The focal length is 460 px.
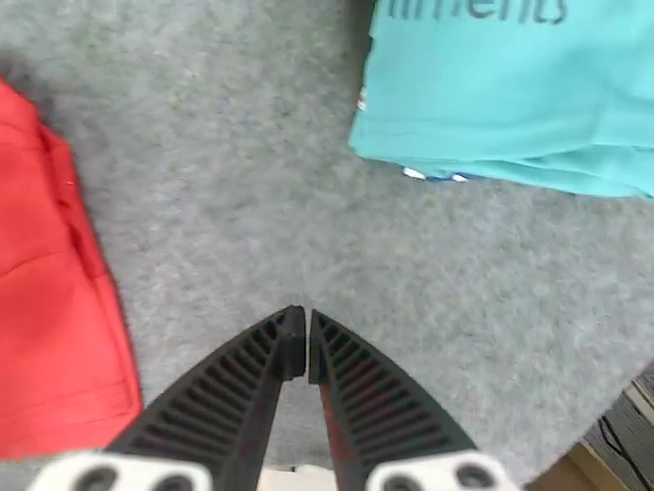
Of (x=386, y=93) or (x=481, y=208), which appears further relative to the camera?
(x=481, y=208)

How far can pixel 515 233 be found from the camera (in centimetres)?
25.9

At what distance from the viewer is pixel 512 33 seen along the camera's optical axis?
0.190 m

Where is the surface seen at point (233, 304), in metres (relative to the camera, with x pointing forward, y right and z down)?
(0.263, -0.059, 0.033)

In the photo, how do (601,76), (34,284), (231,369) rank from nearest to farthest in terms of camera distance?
(231,369) < (601,76) < (34,284)

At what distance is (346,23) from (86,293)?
204 mm

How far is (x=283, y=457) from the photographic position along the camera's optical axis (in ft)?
0.885

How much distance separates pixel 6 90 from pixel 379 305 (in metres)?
0.221

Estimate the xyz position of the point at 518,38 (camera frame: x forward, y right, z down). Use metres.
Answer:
(0.190, 0.075, -0.085)

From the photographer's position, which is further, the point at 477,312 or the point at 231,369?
the point at 477,312

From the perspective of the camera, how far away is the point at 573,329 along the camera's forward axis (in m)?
0.258

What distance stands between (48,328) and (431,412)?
0.826 ft

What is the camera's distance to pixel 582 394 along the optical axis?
0.253 m

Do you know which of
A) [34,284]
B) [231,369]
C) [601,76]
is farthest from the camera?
[34,284]

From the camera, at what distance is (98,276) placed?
256 mm

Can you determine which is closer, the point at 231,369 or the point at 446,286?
the point at 231,369

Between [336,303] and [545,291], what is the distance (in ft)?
0.384

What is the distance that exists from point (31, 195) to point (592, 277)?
0.305m

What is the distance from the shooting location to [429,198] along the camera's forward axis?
0.257 meters

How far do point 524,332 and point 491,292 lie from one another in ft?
0.095

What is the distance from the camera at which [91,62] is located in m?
0.247

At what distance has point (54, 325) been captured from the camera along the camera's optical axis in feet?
0.863

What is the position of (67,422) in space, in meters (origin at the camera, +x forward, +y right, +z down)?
(0.272, -0.159, 0.104)
